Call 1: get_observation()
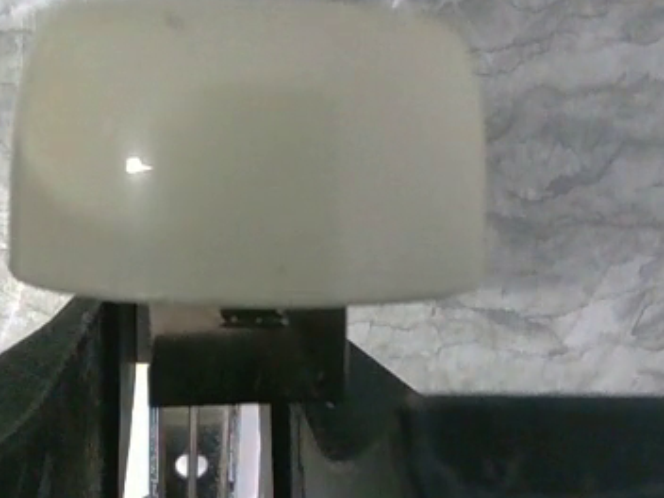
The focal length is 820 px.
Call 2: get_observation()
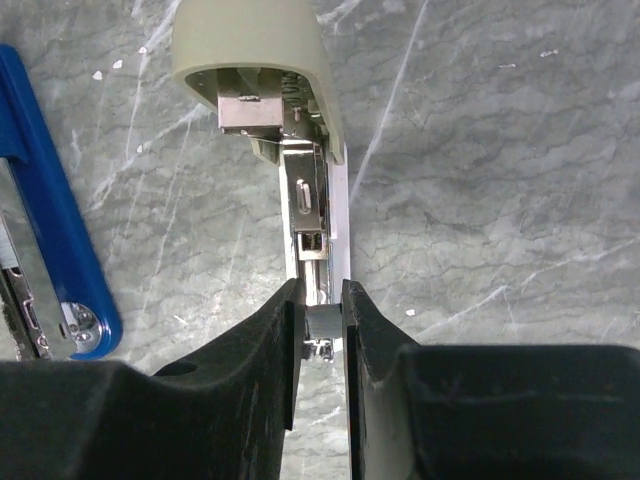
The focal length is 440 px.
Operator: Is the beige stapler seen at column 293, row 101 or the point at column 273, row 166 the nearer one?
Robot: the beige stapler seen at column 293, row 101
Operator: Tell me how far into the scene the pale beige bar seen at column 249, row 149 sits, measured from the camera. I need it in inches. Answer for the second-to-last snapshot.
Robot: 3.2 in
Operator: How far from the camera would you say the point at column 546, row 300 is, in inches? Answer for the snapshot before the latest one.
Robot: 7.1 in
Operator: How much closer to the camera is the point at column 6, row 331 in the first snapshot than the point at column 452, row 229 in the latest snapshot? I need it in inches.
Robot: 1.1 in
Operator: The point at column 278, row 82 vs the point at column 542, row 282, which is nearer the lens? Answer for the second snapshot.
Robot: the point at column 278, row 82
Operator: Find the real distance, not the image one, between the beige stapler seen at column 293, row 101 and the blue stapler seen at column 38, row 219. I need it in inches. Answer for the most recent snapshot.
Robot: 6.5 in
